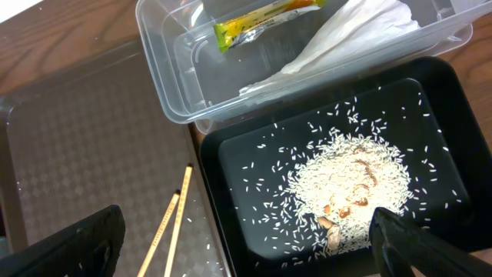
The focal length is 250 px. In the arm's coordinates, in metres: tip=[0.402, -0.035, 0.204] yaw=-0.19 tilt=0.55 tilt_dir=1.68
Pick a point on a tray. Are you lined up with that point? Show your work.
Tray: pixel (405, 93)
Going straight down, the gripper lands at: (275, 182)
Gap right in the picture ~ 0.147 m
Gap up in the picture ~ 0.103 m
Picture right, in the arm's axes = (cos(yaw), sin(yaw)) = (cos(-0.19), sin(-0.19)) = (0.982, -0.189)
Picture up, in the arm's axes = (-sin(yaw), cos(yaw)) = (0.189, 0.982)
Move = gap right * picture right + gap up * picture up = 0.147 * (0.982, -0.189) + 0.103 * (0.189, 0.982) = (0.164, 0.073) m
New position = tip + move = (0.402, -0.035) + (0.164, 0.073) = (0.566, 0.038) m
Length of the move = sqrt(0.164**2 + 0.073**2) = 0.180 m
Lined up (within 0.02 m)? 0.180 >= 0.02, so no
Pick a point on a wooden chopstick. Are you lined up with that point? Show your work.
Wooden chopstick: pixel (174, 198)
Going straight down, the gripper lands at: (275, 182)
Gap right in the picture ~ -0.130 m
Gap up in the picture ~ -0.024 m
Picture right, in the arm's axes = (cos(yaw), sin(yaw)) = (cos(-0.19), sin(-0.19)) = (0.982, -0.189)
Picture up, in the arm's axes = (-sin(yaw), cos(yaw)) = (0.189, 0.982)
Move = gap right * picture right + gap up * picture up = -0.130 * (0.982, -0.189) + (-0.024) * (0.189, 0.982) = (-0.132, 0.001) m
New position = tip + move = (0.402, -0.035) + (-0.132, 0.001) = (0.270, -0.034) m
Length of the move = sqrt((-0.132)**2 + 0.001**2) = 0.132 m
Lined up (within 0.02 m)? 0.132 >= 0.02, so no
